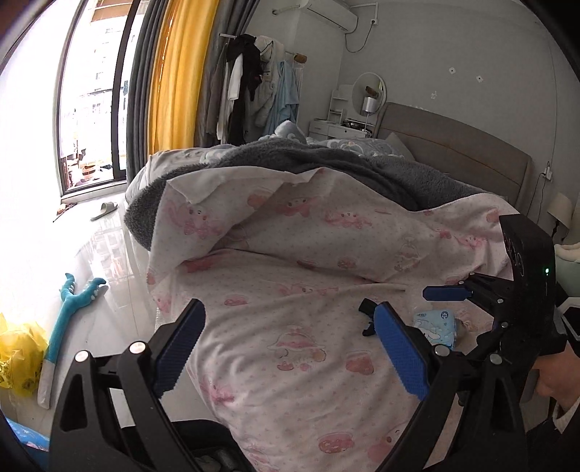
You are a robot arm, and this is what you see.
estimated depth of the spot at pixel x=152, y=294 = 30.5 centimeters
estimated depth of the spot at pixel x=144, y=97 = 114.1 centimeters
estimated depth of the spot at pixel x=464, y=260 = 31.5 centimeters
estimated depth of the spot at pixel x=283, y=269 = 32.5 centimeters
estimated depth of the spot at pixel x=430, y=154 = 152.6 centimeters
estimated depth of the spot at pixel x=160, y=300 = 31.9 centimeters
